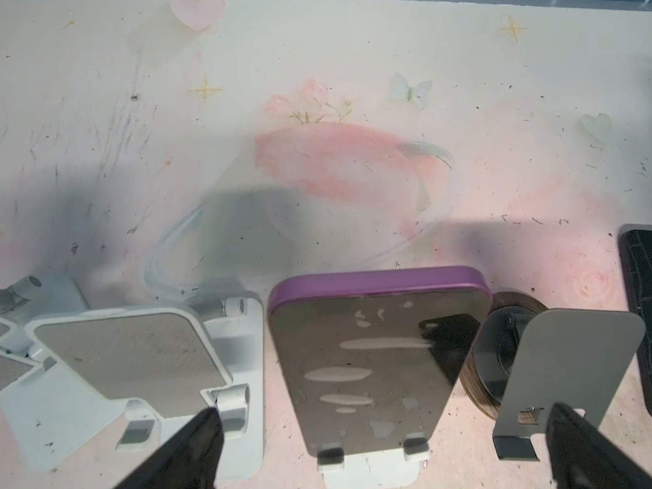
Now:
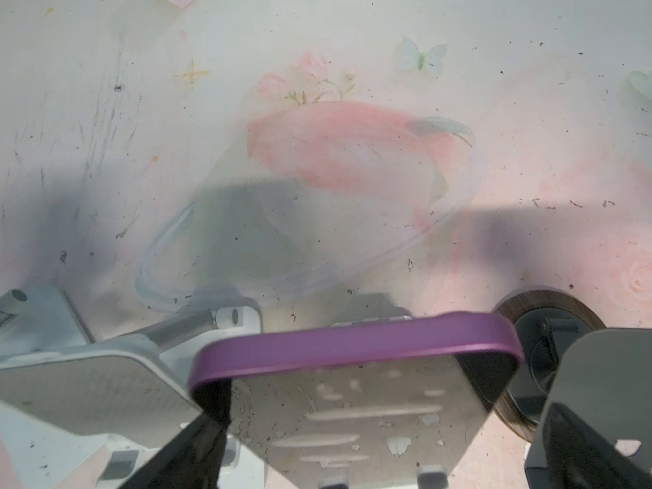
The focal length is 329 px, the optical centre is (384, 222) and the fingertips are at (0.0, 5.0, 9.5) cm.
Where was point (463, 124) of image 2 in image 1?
[445, 149]
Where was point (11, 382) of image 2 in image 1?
[73, 336]
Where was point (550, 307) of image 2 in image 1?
[515, 305]
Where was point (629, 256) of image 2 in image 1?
[580, 266]
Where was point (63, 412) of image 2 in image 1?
[105, 371]
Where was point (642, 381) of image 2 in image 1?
[583, 353]
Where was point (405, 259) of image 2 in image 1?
[393, 261]
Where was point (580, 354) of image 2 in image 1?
[534, 332]
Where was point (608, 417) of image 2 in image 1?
[558, 387]
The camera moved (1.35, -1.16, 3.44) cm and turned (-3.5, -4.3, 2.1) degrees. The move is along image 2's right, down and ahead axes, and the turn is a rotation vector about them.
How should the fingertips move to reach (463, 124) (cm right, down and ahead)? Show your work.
Same point in image 1: (445, 149)
Lens distortion: small
With the camera's turn undone = (445, 149) rotated by (3.5, 4.3, -2.1) degrees = (469, 123)
Parallax in x = 469 - 463 = 6 px, too small to triangulate
Depth ~ 26.7 cm
Right of the camera ~ 6.5 cm
Down from the camera ~ -7.5 cm
From the fingertips = (right, down, depth) - fingertips = (6.5, -7.5, 26.7) - (0.0, 5.0, 9.5) = (6.5, -12.5, 17.2) cm
Would closing now pinch that exact spot? no
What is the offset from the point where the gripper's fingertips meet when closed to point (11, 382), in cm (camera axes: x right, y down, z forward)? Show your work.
Same point in image 1: (73, 336)
Lens distortion: small
With the camera's turn undone = (73, 336) rotated by (3.5, 4.3, -2.1) degrees = (126, 317)
Parallax in x = 126 - 11 = 115 px
Pixels from centre = 126 - 384 = -258 px
Depth = (focal length * move right - pixels from centre * move ahead) / parallax = (329 * 1.35 - (-258) * 3.44) / 115 = (444.15 - (-887.52)) / 115 = 1331.67 / 115 = 11.6 cm
Right of the camera ~ -13.2 cm
Down from the camera ~ 5.2 cm
From the fingertips = (right, down, depth) - fingertips = (-13.2, 5.2, 11.6) - (0.0, 5.0, 9.5) = (-13.2, 0.2, 2.1) cm
Would closing now pinch that exact spot? no
